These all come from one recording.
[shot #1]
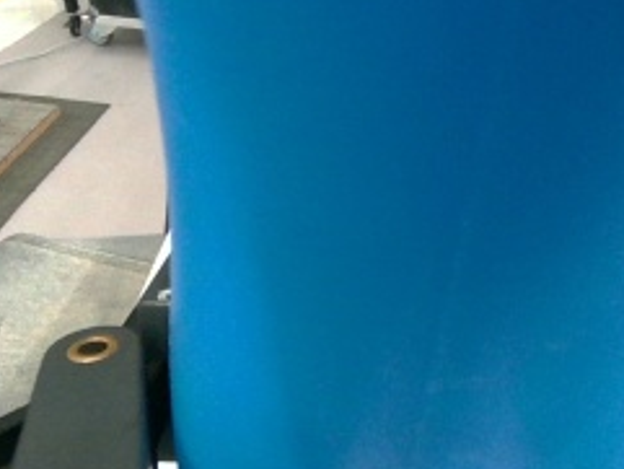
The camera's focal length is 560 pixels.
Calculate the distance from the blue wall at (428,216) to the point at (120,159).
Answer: 156.5 cm.
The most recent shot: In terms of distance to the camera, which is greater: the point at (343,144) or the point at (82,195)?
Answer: The point at (82,195).
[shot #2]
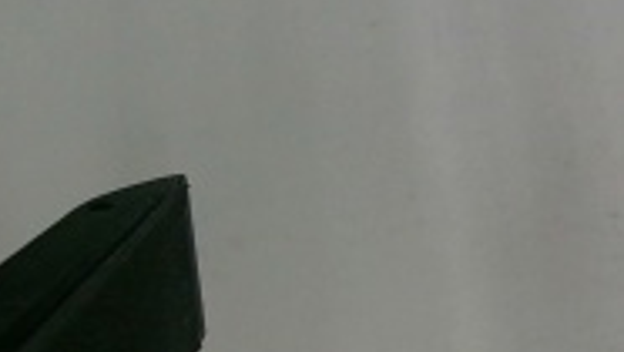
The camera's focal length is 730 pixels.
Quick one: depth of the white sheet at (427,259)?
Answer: 22.1 cm.
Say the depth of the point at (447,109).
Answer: 22.5 cm.
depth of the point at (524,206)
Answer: 21.4 cm.
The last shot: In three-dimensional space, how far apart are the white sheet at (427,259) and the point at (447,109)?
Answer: 4.7 cm.
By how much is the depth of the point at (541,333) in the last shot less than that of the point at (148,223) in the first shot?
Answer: 111.0 cm.
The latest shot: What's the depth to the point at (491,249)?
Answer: 21.6 cm.
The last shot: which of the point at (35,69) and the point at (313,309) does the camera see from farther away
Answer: The point at (35,69).
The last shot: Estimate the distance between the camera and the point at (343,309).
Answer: 22.7 cm.
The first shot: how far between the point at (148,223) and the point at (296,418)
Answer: 131.5 cm.
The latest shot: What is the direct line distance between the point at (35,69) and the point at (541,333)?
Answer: 18.8 cm.
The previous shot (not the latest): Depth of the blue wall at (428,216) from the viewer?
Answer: 4.5 cm.
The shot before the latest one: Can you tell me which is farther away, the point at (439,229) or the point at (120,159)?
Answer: The point at (120,159).
